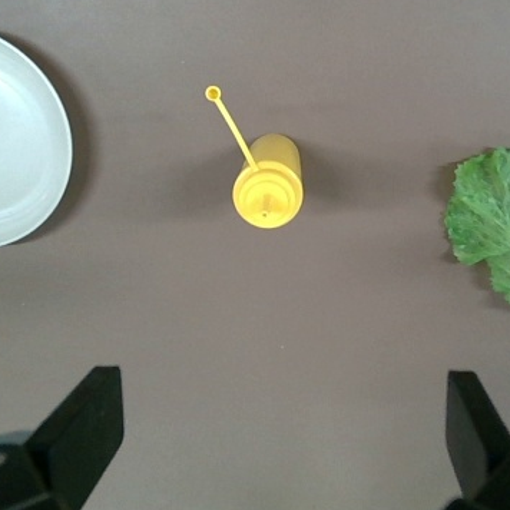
[request] If you walked around to the far side and faced the camera, would the yellow squeeze bottle at <270, 182> be on your right or left relative to the green lettuce leaf?
[reply] right
[request] As the camera sees it, on which side, right or left, is the yellow squeeze bottle at <270, 182> free to be touched without a sideways swipe also catching the green lettuce leaf?
[reply] left
